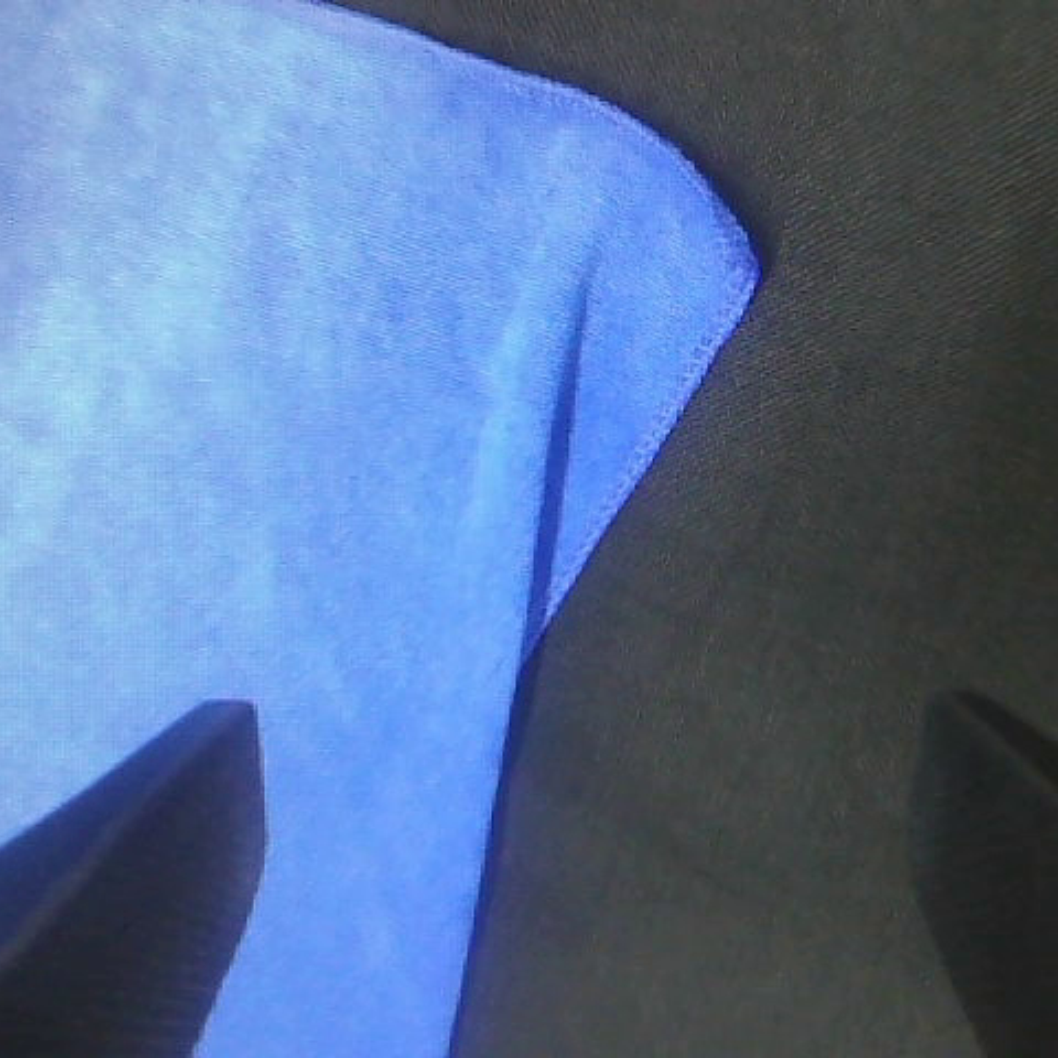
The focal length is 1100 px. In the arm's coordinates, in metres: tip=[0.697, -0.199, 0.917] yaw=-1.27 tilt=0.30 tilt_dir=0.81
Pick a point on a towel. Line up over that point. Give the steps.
Towel: at (300, 320)
Spot straight below the gripper: (659, 554)
Error right in the picture ≈ -0.091 m
Error up in the picture ≈ 0.057 m
Picture right, in the arm's axes = (cos(yaw), sin(yaw)) = (cos(-1.27), sin(-1.27)) = (0.296, -0.955)
Picture up, in the arm's axes = (-sin(yaw), cos(yaw)) = (0.955, 0.296)
Move = error right × picture right + error up × picture up = -0.091 × (0.296, -0.955) + 0.057 × (0.955, 0.296) = (0.027, 0.104) m
New position = tip + move = (0.697, -0.199) + (0.027, 0.104) = (0.724, -0.095) m
Length of the move = √(0.027² + 0.104²) = 0.107 m
Lined up before the move (within 0.02 m)? 0.107 ≥ 0.02, so no
